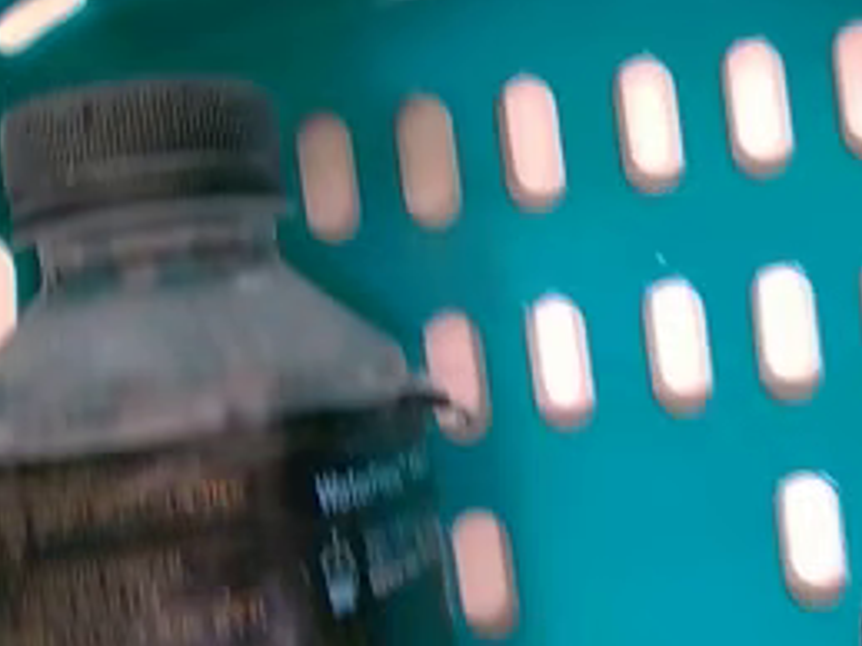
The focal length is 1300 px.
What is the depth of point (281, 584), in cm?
16.7
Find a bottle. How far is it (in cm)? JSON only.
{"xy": [184, 467], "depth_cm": 16.4}
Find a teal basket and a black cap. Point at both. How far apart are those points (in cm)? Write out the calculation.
Teal basket: at (837, 41), depth ≈ 21.3 cm
Black cap: at (98, 148), depth ≈ 17.7 cm
Offset in the image plane ≈ 11.3 cm
Depth offset = 21.3 - 17.7 = 3.6 cm
Total distance = √(offset in the image plane² + depth offset²) = √(11.3² + 3.6²) = 11.9 cm
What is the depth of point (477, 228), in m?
0.224
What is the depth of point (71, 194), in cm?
17.8
